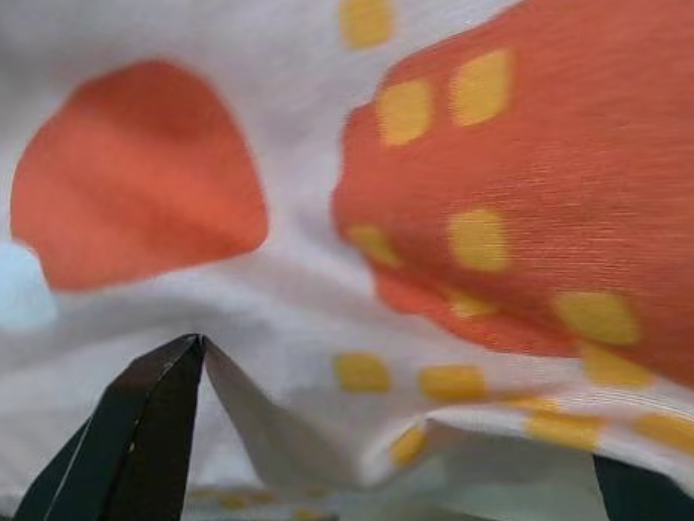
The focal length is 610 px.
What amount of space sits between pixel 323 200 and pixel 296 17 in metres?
0.025

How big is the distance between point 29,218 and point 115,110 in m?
0.029

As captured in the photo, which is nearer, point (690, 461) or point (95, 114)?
point (690, 461)

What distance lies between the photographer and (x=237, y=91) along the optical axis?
0.095 m

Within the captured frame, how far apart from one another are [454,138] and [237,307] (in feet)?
0.159

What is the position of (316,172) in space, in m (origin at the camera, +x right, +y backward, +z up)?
(-0.005, -0.090, 0.013)

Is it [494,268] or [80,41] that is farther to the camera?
[80,41]

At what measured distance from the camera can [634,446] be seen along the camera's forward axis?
0.231ft

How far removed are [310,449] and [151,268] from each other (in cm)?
4.3

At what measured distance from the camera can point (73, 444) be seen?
0.263 feet

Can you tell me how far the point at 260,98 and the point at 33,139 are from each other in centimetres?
5.2

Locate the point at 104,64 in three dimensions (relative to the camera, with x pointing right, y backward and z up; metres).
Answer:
(-0.042, -0.105, 0.034)

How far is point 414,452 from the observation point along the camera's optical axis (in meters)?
0.097

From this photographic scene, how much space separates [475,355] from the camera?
0.083 meters

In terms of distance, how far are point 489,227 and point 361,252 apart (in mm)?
24

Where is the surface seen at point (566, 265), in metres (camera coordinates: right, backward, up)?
(0.024, -0.067, -0.001)

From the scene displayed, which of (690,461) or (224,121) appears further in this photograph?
(224,121)

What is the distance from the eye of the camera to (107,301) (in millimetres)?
110

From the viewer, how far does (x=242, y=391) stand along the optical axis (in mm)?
110

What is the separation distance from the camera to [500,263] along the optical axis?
0.235 feet

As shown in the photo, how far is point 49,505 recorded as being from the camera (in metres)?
0.072
